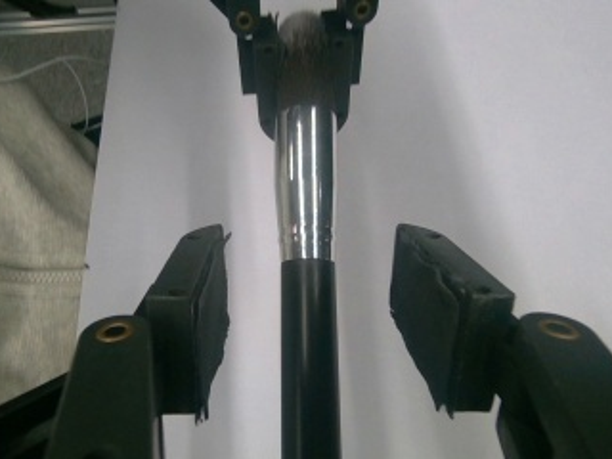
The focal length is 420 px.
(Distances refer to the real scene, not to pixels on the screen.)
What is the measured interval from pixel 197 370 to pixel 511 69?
29.4 centimetres

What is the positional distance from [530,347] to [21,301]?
0.839 feet

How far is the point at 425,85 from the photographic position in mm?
277

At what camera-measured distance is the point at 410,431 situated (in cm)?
19.4

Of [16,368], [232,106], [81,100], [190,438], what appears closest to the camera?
[190,438]

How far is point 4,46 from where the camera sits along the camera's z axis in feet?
3.936

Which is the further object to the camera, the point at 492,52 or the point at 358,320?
the point at 492,52

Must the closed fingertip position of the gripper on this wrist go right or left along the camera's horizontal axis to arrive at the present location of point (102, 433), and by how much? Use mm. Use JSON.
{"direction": "left", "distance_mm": 24}

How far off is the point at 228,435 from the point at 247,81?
6.06 inches

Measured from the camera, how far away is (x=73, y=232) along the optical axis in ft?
0.823

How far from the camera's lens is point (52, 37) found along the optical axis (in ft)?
4.025

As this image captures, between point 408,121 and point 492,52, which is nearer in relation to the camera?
point 408,121

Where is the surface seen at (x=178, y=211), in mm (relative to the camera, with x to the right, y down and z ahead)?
(-72, -10, 231)

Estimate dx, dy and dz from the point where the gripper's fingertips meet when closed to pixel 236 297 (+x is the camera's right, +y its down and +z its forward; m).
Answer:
(-0.036, 0.029, 0.101)

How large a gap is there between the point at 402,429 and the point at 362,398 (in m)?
0.022

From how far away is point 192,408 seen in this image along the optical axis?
0.073 m

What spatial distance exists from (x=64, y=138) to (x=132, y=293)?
0.164 meters

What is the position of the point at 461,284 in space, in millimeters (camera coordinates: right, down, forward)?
(27, 10, 76)

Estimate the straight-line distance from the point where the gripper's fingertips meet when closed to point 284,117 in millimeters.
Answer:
42

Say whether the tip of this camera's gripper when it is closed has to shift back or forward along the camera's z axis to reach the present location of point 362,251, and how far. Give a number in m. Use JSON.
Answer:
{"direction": "forward", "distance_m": 0.115}

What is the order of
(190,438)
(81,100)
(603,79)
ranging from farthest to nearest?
1. (81,100)
2. (603,79)
3. (190,438)

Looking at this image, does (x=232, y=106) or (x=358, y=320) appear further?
(x=232, y=106)

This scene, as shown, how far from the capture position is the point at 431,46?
0.290 m

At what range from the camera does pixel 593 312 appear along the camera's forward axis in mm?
222

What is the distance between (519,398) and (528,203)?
20.3cm

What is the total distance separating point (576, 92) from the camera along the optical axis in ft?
0.918

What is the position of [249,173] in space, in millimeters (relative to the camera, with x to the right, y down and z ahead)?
(-34, -33, 243)
